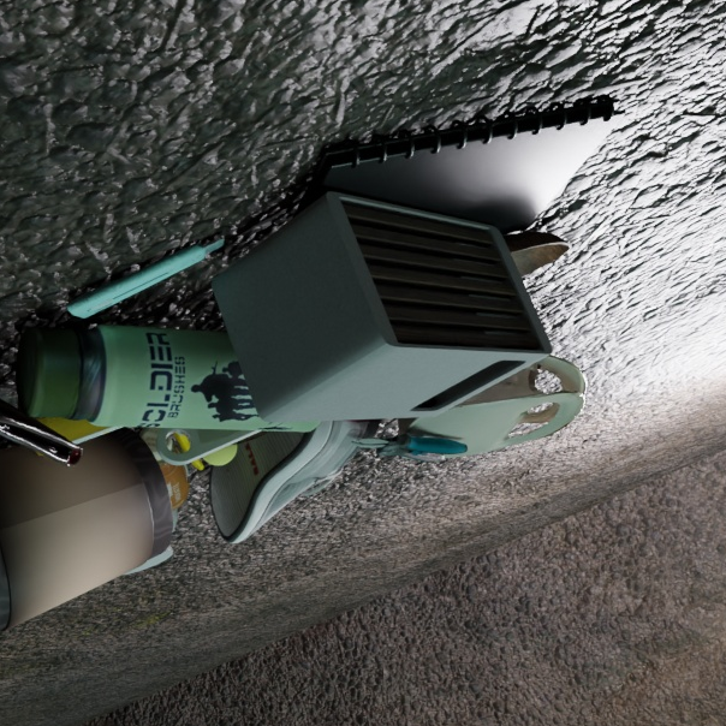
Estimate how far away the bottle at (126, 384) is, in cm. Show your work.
Edge pixels: (15, 382), (240, 373)
Actual span parallel to the image plane ≈ 18.5 cm
Apparent span = sqrt((240 - 15)^2 + (382 - 373)^2) = 225 px
Focal length ≈ 1100 px
Depth = focal length * actual span / apparent span = 1100 * 18.5 / 225 = 90.4 cm
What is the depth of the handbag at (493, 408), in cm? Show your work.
Edge pixels: (401, 451), (580, 371)
Actual span parallel to the image plane ≈ 21.5 cm
Apparent span = sqrt((580 - 401)^2 + (451 - 371)^2) = 196 px
Depth = focal length * actual span / apparent span = 1100 * 21.5 / 196 = 120.7 cm
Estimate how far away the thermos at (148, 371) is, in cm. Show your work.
Edge pixels: (29, 415), (315, 425)
Actual span parallel to the image plane ≈ 21.6 cm
Apparent span = sqrt((315 - 29)^2 + (425 - 415)^2) = 286 px
Depth = focal length * actual span / apparent span = 1100 * 21.6 / 286 = 83.1 cm
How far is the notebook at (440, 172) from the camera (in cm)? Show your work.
Edge pixels: (304, 199), (601, 144)
Actual span parallel to the image plane ≈ 22.1 cm
Apparent span = sqrt((601 - 304)^2 + (199 - 144)^2) = 302 px
Depth = focal length * actual span / apparent span = 1100 * 22.1 / 302 = 80.5 cm
